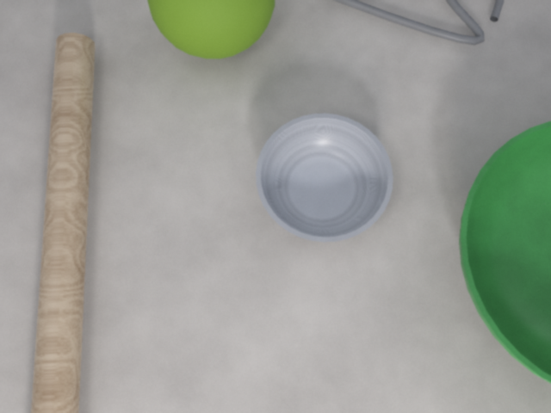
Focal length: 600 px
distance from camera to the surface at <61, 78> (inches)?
14.9
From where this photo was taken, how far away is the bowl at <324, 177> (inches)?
15.0
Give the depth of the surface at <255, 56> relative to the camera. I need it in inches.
16.3
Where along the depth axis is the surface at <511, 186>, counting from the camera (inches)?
14.6
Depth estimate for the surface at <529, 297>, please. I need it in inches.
14.2
